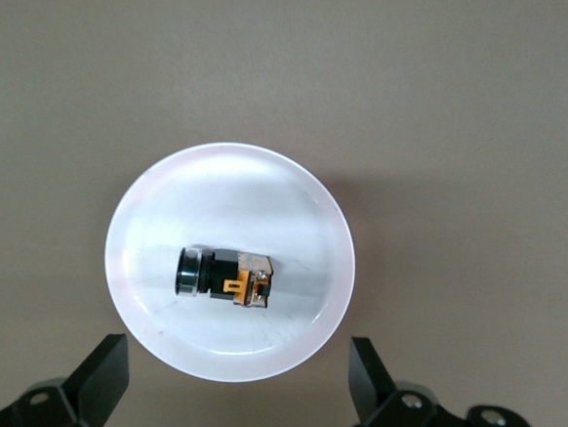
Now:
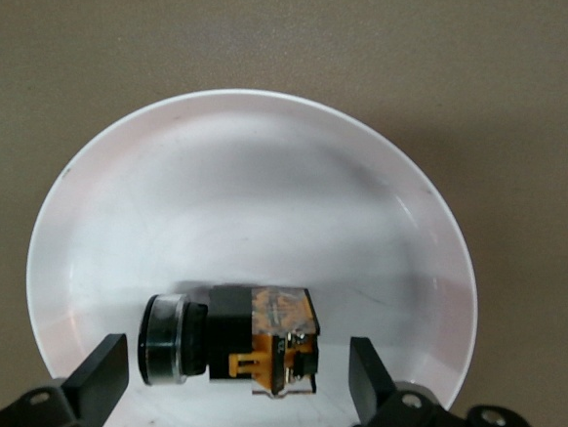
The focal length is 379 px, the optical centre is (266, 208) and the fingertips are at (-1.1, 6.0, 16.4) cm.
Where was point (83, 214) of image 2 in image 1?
[145, 198]
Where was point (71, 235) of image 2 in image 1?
[135, 210]
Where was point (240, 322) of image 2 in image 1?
[232, 263]
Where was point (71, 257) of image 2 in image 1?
[132, 222]
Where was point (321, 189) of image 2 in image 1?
[283, 201]
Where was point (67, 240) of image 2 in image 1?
[133, 212]
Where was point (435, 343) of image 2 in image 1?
[334, 292]
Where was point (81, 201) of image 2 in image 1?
[147, 191]
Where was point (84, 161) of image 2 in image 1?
[157, 169]
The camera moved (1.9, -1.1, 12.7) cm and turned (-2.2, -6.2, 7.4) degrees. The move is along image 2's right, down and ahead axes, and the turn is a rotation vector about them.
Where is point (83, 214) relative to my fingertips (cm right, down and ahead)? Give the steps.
Same point in image 1: (145, 198)
Lens distortion: small
Without the rotation = (145, 198) rotated by (2.2, 6.2, -7.4) degrees = (187, 197)
Shift in x = 187 - 83 = 104 px
Pixels from centre = 187 - 266 = -79 px
Depth = (focal length × move right - pixels from centre × move ahead) / shift = (379 × 1.9 - (-79) × 12.7) / 104 = (720.1 - (-1003.3)) / 104 = 1723.4 / 104 = 16.6 cm
Right of the camera = (x - centre x) × depth / focal length = (83 - 266) × 16.6 / 379 = -8.0 cm
Down from the camera = (y - centre y) × depth / focal length = (214 - 208) × 16.6 / 379 = 0.3 cm
Offset = (right, down, depth) - fingertips = (-8.0, 0.3, 16.6) - (-1.1, 6.0, 16.4) = (-6.9, -5.7, 0.2) cm
Between the fingers? no
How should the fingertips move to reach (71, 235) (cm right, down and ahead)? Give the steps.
Same point in image 1: (135, 210)
Lens distortion: small
Without the rotation = (135, 210) rotated by (2.2, 6.2, -7.4) degrees = (180, 209)
Shift in x = 180 - 71 = 109 px
Pixels from centre = 180 - 266 = -86 px
Depth = (focal length × move right - pixels from centre × move ahead) / shift = (379 × 1.9 - (-86) × 12.7) / 109 = (720.1 - (-1092.2)) / 109 = 1812.3 / 109 = 16.6 cm
Right of the camera = (x - centre x) × depth / focal length = (71 - 266) × 16.6 / 379 = -8.5 cm
Down from the camera = (y - centre y) × depth / focal length = (235 - 208) × 16.6 / 379 = 1.2 cm
Offset = (right, down, depth) - fingertips = (-8.5, 1.2, 16.6) - (-1.1, 6.0, 16.4) = (-7.4, -4.8, 0.2) cm
Between the fingers? no
